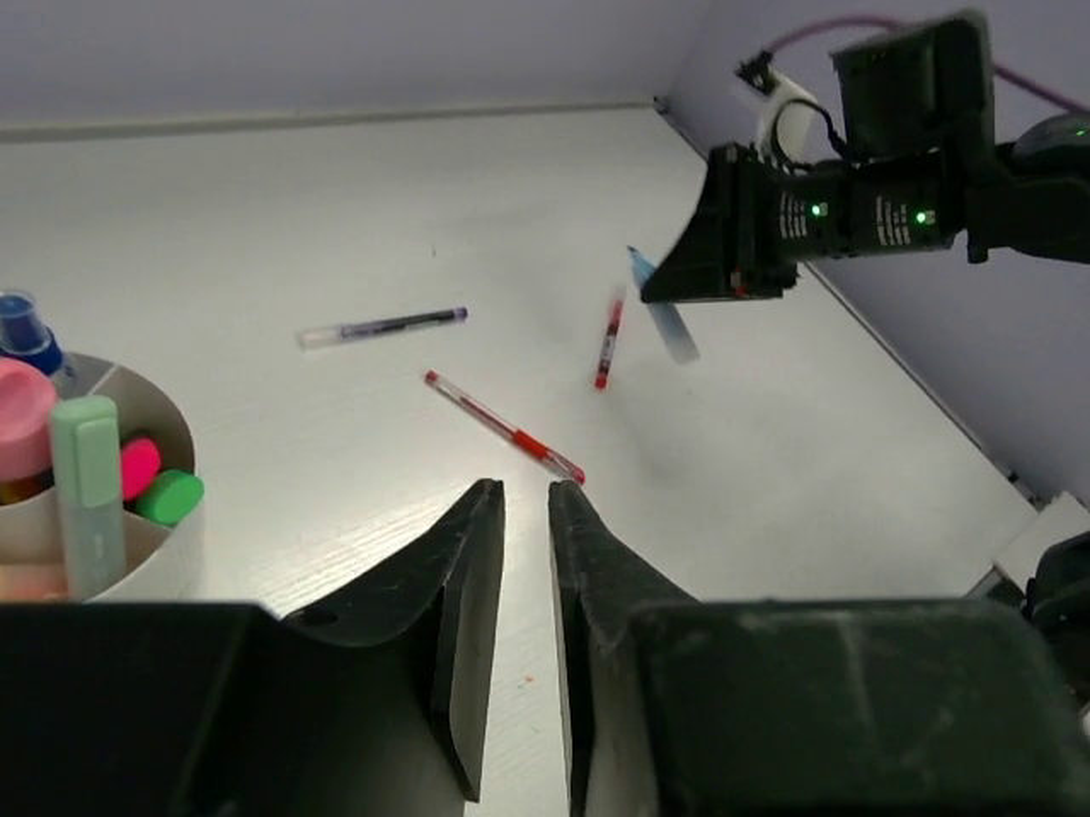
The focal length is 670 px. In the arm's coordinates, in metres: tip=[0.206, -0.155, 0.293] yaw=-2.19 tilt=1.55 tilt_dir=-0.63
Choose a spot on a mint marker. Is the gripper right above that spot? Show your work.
Mint marker: pixel (86, 434)
Going straight down, the gripper lands at: (375, 750)
Offset right in the image ≈ -0.139 m
Offset up in the image ≈ 0.073 m
Image right, in the arm's axes = (cos(yaw), sin(yaw)) = (cos(-2.19), sin(-2.19)) = (-0.580, -0.814)
Image up, in the arm's axes = (-sin(yaw), cos(yaw)) = (0.814, -0.580)
Move = offset right · image right + offset up · image up = -0.139 · (-0.580, -0.814) + 0.073 · (0.814, -0.580) = (0.140, 0.071) m
Target = tip + move = (0.206, -0.155) + (0.140, 0.071) = (0.346, -0.084) m
Distance to move = √(0.140² + 0.071²) = 0.157 m
Lined up (within 0.02 m)? 0.157 ≥ 0.02, so no
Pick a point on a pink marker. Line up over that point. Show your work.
Pink marker: pixel (28, 392)
Going straight down, the gripper lands at: (375, 750)
Offset right in the image ≈ -0.168 m
Offset up in the image ≈ 0.090 m
Image right, in the arm's axes = (cos(yaw), sin(yaw)) = (cos(-2.19), sin(-2.19)) = (-0.580, -0.814)
Image up, in the arm's axes = (-sin(yaw), cos(yaw)) = (0.814, -0.580)
Move = offset right · image right + offset up · image up = -0.168 · (-0.580, -0.814) + 0.090 · (0.814, -0.580) = (0.171, 0.085) m
Target = tip + move = (0.206, -0.155) + (0.171, 0.085) = (0.377, -0.070) m
Distance to move = √(0.171² + 0.085²) = 0.191 m
Already lined up (within 0.02 m)? 0.191 ≥ 0.02, so no
